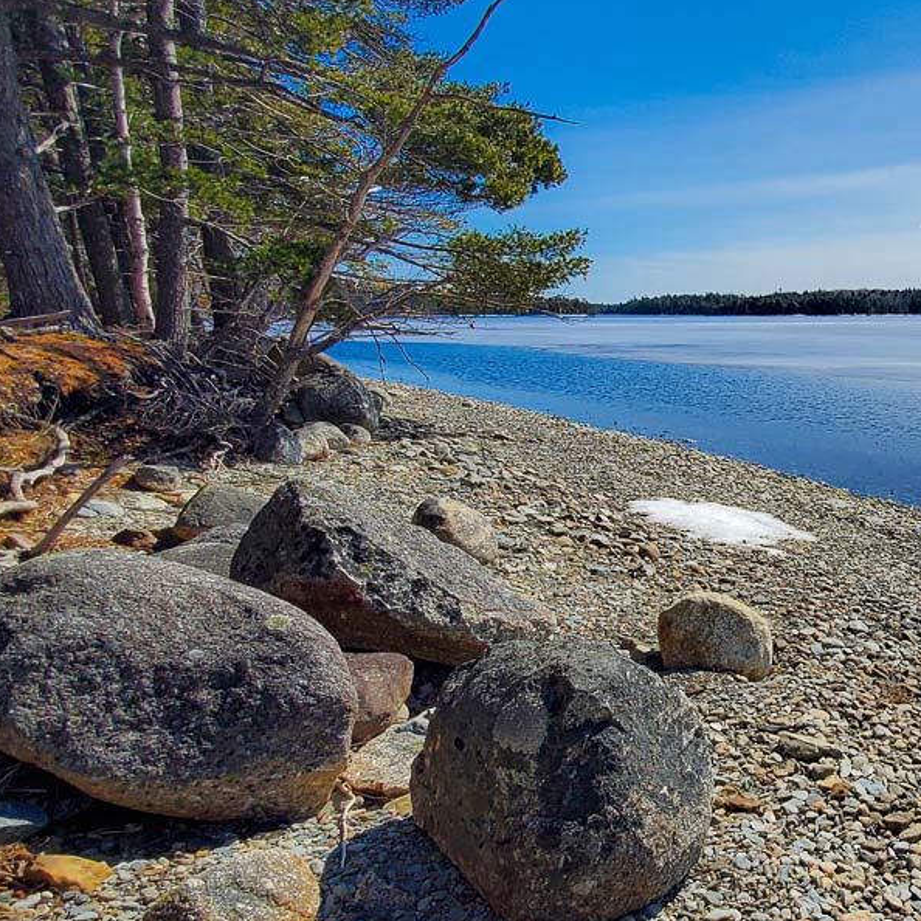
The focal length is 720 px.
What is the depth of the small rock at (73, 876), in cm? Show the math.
Endpoints: (24, 867), (108, 879)
Actual span ≈ 31.1 cm
Span in pixels = √((108 − 24)² + (879 − 867)²) = 85 px
Depth = focal length × actual span ÷ span in pixels = 720 × 31.1 ÷ 85 = 263.4 cm
